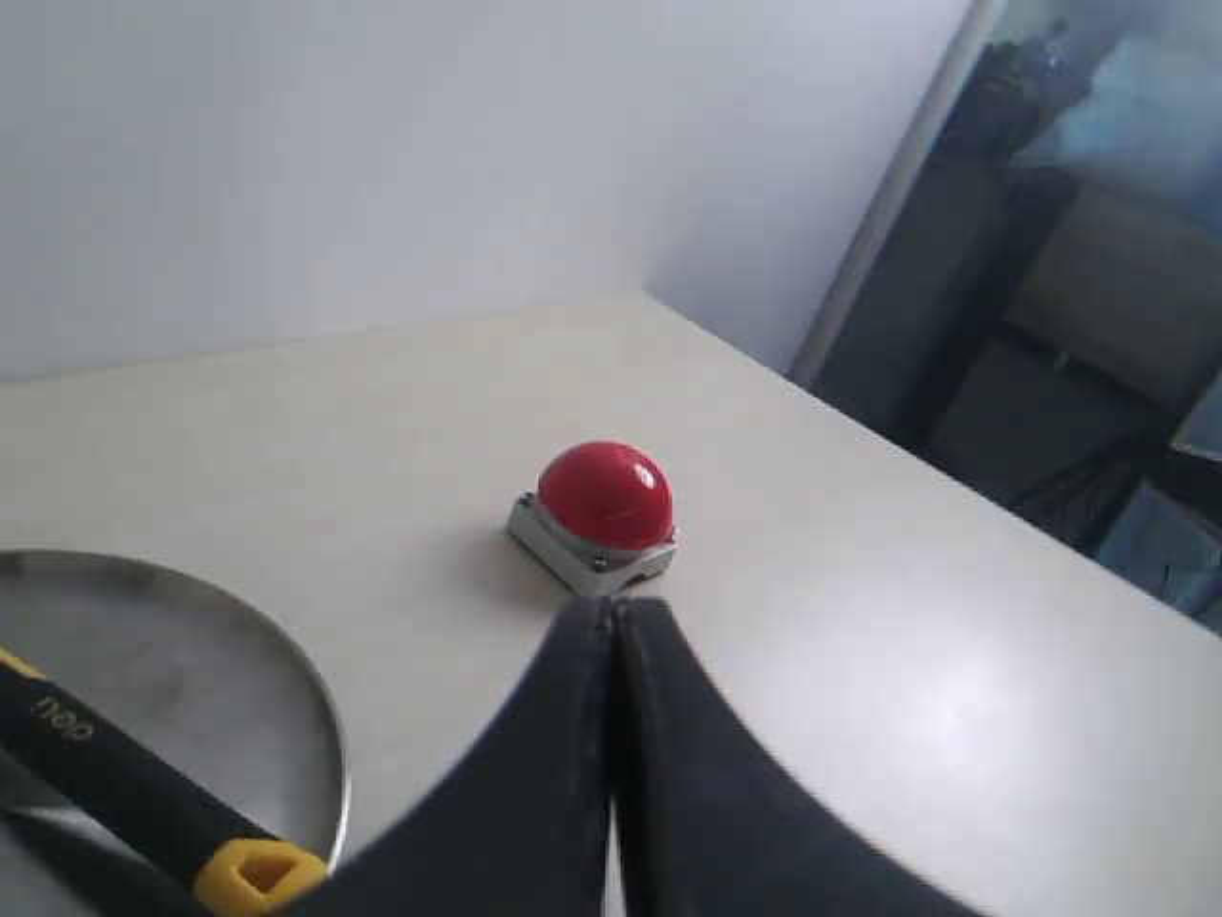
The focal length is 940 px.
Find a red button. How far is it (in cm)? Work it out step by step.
Location: (604, 491)
Endpoints: (539, 495), (671, 495)
Size in pixels = 671 - 539 = 132 px
Real size ≈ 8.4 cm
Depth = focal length · real size / size in pixels = 940 · 8.4 / 132 = 59.8 cm
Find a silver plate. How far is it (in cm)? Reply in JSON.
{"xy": [184, 667], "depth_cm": 44.1}
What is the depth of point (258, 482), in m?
0.579
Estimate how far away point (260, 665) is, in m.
0.448
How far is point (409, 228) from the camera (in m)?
0.758
